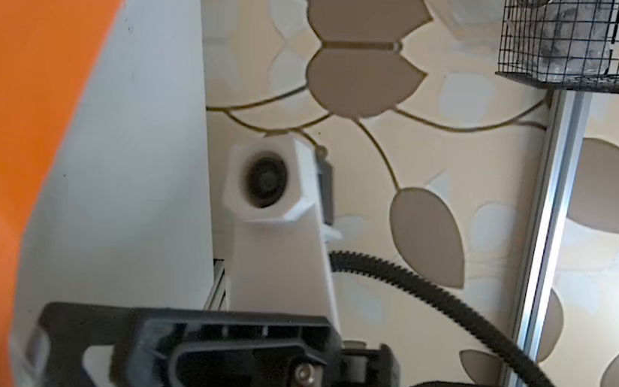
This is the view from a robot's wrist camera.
### At what distance from the camera does pixel [356, 234] appear, in millimetres? Number only.
635

### What distance separates pixel [502, 170] from the camera, in millimetres? Number only.
602

### What distance is there between pixel [167, 179] and pixel [312, 223], in millimetres? Number only.
227

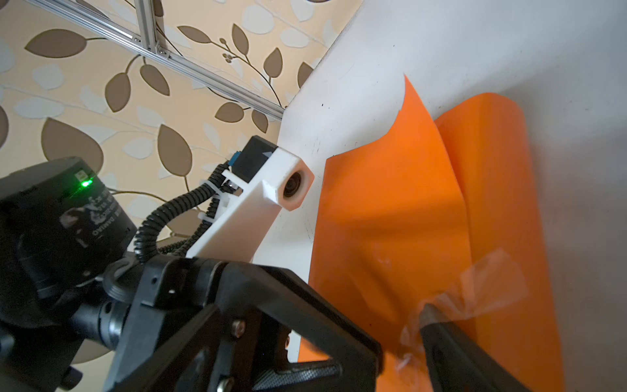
### At what distance from the camera does pixel [184, 63] appear, in millimetres? Number only.
686

### What distance separates pixel [568, 320] from the camera, in millimetres? Number only.
111

### What distance is there between pixel [568, 320] and pixel [196, 363], in millimetres? Number only.
175

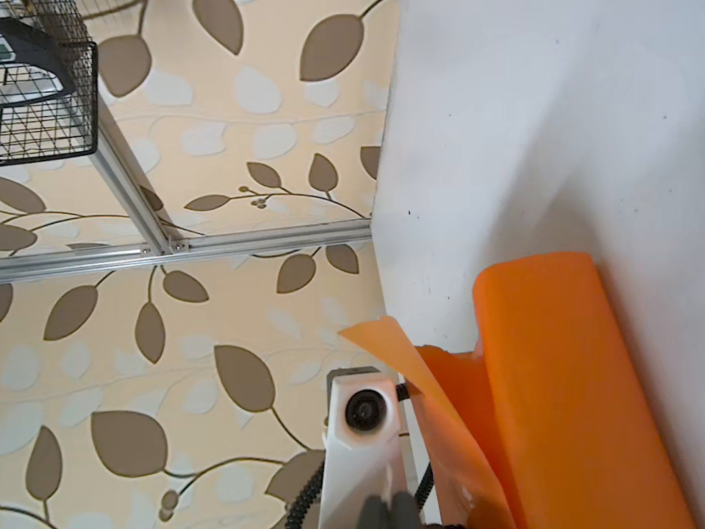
### At what distance from the camera does pixel [502, 39] appear, in millimetres? Number only.
284

### What distance separates pixel [649, 87] from the camera, in millimetres? Number only.
167

### What distance is there between pixel [649, 87] and pixel [225, 314], in millimetres? Number only.
851

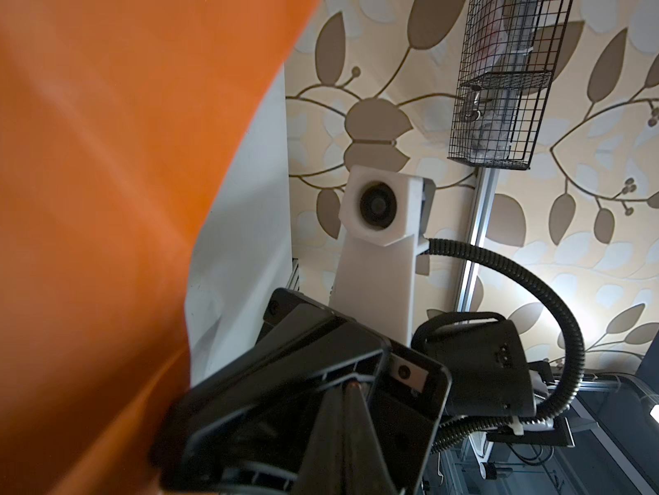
### At what distance from the camera does pixel [491, 38] appear, in millimetres? Number only.
371

### What distance separates pixel [439, 143] from the camera, in millimetres? Number only.
538

### What distance is there between pixel [253, 248] and pixel [375, 116], in millimetres? Number only.
356

